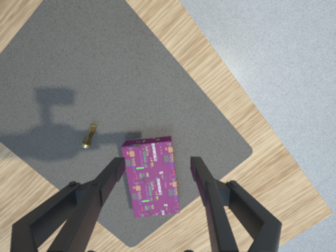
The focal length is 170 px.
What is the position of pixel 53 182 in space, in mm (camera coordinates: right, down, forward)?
(-225, 110, 333)

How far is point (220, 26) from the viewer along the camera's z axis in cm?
107.5

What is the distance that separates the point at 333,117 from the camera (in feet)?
3.986

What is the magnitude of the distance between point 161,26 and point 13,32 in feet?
0.779

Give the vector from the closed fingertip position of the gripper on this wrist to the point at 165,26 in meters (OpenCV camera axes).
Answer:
(0.006, -0.196, 0.104)

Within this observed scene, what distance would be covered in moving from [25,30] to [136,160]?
10.80 inches

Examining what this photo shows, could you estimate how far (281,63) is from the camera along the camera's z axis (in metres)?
1.129

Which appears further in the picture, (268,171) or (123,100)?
(268,171)

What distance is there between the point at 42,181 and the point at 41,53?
23.6 centimetres

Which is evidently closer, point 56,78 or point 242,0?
point 56,78

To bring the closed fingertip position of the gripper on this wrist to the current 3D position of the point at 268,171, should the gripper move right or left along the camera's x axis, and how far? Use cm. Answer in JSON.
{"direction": "right", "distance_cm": 20.6}

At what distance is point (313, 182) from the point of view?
1.335m

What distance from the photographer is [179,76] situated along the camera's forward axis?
28.8 centimetres

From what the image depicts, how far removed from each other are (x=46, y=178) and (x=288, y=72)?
4.596ft

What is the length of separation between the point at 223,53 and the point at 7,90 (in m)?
1.119

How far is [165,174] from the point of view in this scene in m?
0.297

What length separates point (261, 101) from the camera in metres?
1.187

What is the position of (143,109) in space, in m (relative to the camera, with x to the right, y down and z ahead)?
(-0.042, -0.028, 0.301)

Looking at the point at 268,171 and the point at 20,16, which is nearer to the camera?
the point at 20,16

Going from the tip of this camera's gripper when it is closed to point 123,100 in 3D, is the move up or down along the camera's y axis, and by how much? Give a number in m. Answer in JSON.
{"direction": "up", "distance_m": 0.080}

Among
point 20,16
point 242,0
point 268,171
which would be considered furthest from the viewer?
point 242,0

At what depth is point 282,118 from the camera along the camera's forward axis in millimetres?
1216

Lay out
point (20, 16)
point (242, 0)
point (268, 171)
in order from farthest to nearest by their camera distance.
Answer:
point (242, 0), point (268, 171), point (20, 16)

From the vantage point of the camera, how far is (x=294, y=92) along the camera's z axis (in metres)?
1.174

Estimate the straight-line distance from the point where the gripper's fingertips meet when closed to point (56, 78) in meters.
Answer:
0.245

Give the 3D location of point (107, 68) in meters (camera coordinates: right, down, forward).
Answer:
(-0.100, -0.097, 0.284)

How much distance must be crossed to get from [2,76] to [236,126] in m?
0.413
